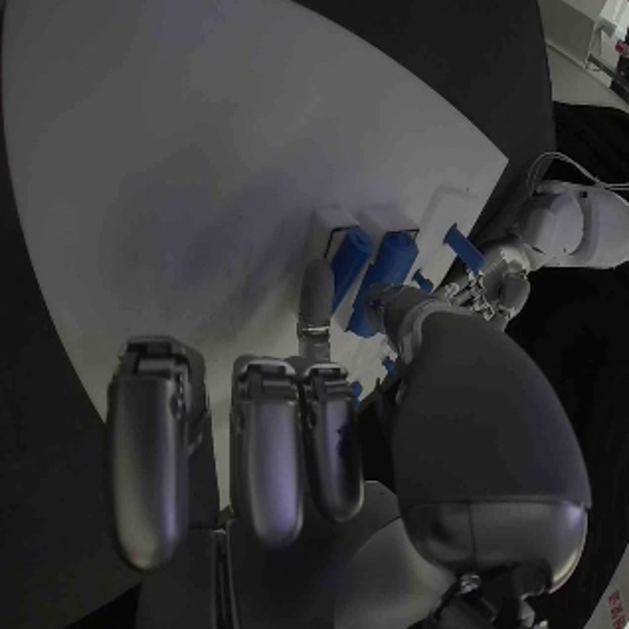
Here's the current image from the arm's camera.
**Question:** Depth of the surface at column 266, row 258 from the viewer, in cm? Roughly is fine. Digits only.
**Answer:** 12

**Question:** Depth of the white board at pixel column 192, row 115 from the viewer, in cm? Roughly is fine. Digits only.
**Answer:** 7

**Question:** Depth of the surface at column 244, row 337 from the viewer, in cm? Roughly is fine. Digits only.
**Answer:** 15

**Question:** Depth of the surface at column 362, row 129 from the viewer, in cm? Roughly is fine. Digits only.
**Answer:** 11

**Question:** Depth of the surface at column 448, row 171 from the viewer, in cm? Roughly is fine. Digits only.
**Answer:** 18

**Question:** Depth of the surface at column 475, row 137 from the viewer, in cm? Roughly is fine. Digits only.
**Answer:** 17

